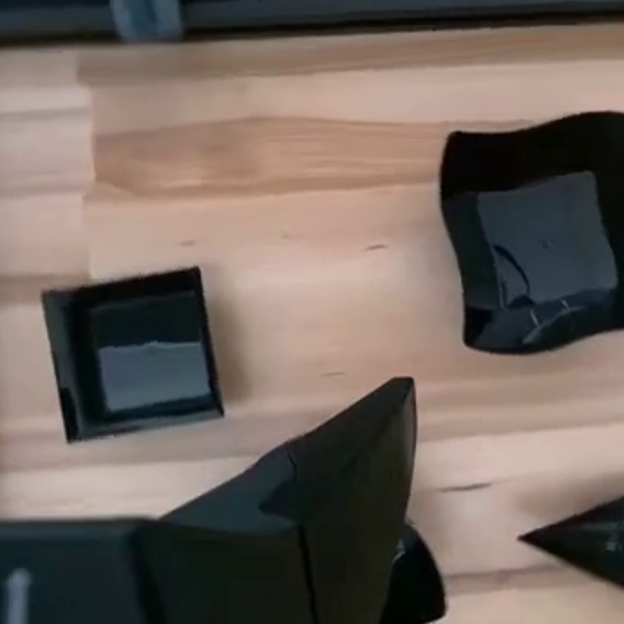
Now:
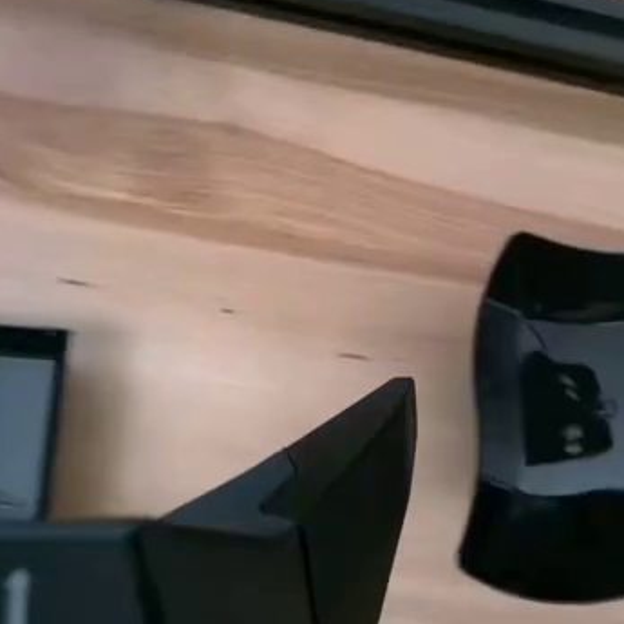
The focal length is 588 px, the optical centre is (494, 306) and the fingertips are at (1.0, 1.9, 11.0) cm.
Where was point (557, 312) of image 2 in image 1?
[495, 183]
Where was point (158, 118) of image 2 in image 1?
[207, 124]
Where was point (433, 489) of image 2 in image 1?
[442, 321]
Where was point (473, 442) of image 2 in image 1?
[460, 286]
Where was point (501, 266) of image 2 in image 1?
[446, 160]
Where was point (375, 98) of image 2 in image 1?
[343, 73]
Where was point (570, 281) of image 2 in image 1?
[495, 158]
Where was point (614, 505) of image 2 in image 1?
[561, 301]
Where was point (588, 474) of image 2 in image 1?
[545, 290]
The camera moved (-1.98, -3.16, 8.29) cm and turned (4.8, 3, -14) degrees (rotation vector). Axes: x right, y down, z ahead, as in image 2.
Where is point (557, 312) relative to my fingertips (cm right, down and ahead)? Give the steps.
Match in image 1: (495, 183)
Lens distortion: small
With the camera's turn undone = (495, 183) rotated by (-4.8, -3, 14) degrees = (488, 233)
Disparity in y = 233 - 312 = -79 px
Pixels from centre = 233 - 306 = -73 px
Depth = (focal length * move down - pixels from centre * move ahead) / disparity = (588 * (-3.16) - (-73) * 8.29) / (-79) = (-1858.08 - (-605.17)) / (-79) = -1252.91 / (-79) = 15.9 cm
Right of the camera = (x - centre x) * depth / focal length = (557 - 494) * 15.9 / 588 = 1.7 cm
Down from the camera = (y - centre y) * depth / focal length = (312 - 306) * 15.9 / 588 = 0.2 cm
Offset = (right, down, depth) - fingertips = (1.7, 0.2, 15.9) - (1.0, 1.9, 11.0) = (0.7, -1.7, 4.9) cm
Would closing now pinch that exact spot? no
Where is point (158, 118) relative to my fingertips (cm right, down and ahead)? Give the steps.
Match in image 1: (207, 124)
Lens distortion: small
With the camera's turn undone = (207, 124) rotated by (-4.8, -3, 14) degrees = (224, 106)
Disparity in x = 224 - 158 = 66 px
Pixels from centre = 224 - 494 = -270 px
Depth = (focal length * move right - pixels from centre * move ahead) / disparity = (588 * (-1.98) - (-270) * 8.29) / 66 = (-1164.24 - (-2238.3)) / 66 = 1074.06 / 66 = 16.3 cm
Right of the camera = (x - centre x) * depth / focal length = (158 - 494) * 16.3 / 588 = -9.3 cm
Down from the camera = (y - centre y) * depth / focal length = (118 - 306) * 16.3 / 588 = -5.2 cm
Offset = (right, down, depth) - fingertips = (-9.3, -5.2, 16.3) - (1.0, 1.9, 11.0) = (-10.3, -7.1, 5.3) cm
Would closing now pinch that exact spot? no
